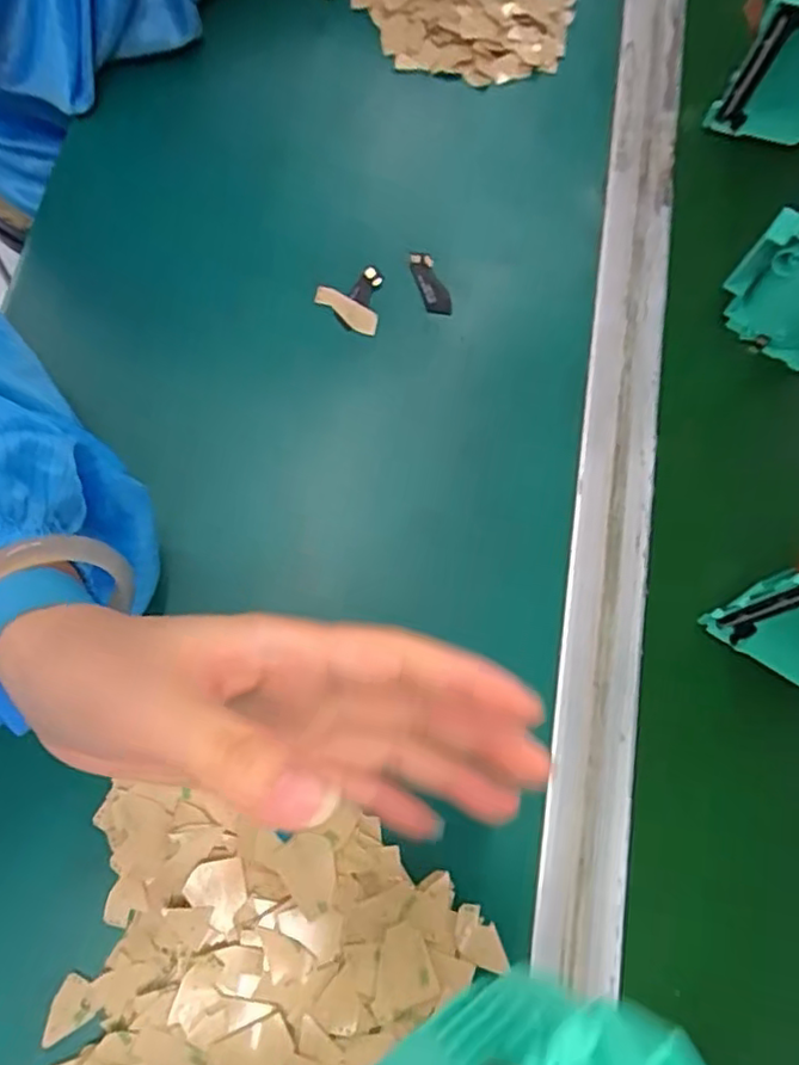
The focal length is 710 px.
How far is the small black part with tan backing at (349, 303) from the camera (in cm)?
37.9
